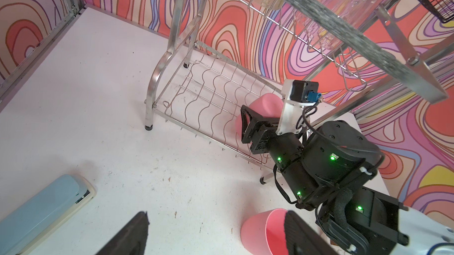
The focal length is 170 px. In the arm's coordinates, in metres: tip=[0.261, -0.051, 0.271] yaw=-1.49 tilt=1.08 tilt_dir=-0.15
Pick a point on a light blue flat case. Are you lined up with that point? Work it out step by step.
Light blue flat case: at (27, 213)
Going straight down, the gripper lands at: (156, 236)
Offset right in the picture ≈ -0.166 m
Offset up in the picture ≈ 0.021 m
Picture right, in the arm's axes = (cos(yaw), sin(yaw)) = (cos(-1.49), sin(-1.49)) = (0.081, -0.997)
Picture up, in the arm's axes = (-sin(yaw), cos(yaw)) = (0.997, 0.081)
Move = offset right × picture right + offset up × picture up = -0.166 × (0.081, -0.997) + 0.021 × (0.997, 0.081) = (0.007, 0.167) m
Goal = tip + move = (0.261, -0.051) + (0.007, 0.167) = (0.268, 0.116) m
Length of the move = √(0.007² + 0.167²) = 0.167 m
Lined up (within 0.02 m)? 0.167 ≥ 0.02, so no
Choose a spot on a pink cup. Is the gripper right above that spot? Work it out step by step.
Pink cup: at (263, 105)
Going straight down, the gripper lands at: (156, 236)
Offset right in the picture ≈ 0.153 m
Offset up in the picture ≈ 0.210 m
Picture right, in the arm's axes = (cos(yaw), sin(yaw)) = (cos(-1.49), sin(-1.49)) = (0.081, -0.997)
Picture up, in the arm's axes = (-sin(yaw), cos(yaw)) = (0.997, 0.081)
Move = offset right × picture right + offset up × picture up = 0.153 × (0.081, -0.997) + 0.210 × (0.997, 0.081) = (0.222, -0.136) m
Goal = tip + move = (0.261, -0.051) + (0.222, -0.136) = (0.483, -0.187) m
Length of the move = √(0.222² + (-0.136)²) = 0.260 m
Lined up (within 0.02 m)? 0.260 ≥ 0.02, so no
